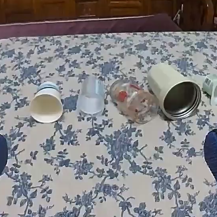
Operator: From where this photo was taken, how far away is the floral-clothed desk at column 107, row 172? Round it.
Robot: about 41 centimeters
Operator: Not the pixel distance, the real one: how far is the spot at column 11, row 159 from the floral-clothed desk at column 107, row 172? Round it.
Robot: about 18 centimeters
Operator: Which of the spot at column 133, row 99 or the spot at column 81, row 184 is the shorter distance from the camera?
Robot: the spot at column 81, row 184
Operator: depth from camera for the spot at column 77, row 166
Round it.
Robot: about 42 centimeters
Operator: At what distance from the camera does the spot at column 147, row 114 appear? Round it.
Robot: about 53 centimeters
